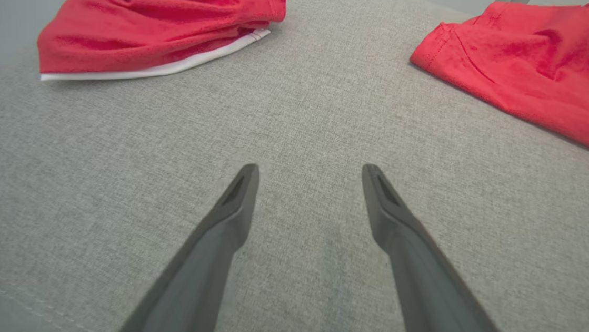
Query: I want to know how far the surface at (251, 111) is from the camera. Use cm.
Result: 17.5 centimeters.
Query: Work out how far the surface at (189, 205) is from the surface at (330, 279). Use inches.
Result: 3.3 inches.
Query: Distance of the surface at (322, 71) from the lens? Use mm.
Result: 203 millimeters.
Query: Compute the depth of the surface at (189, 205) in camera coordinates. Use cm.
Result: 14.3 centimeters.
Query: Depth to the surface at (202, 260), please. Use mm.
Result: 69 millimeters.
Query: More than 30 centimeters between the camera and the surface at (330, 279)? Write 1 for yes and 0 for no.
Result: 0
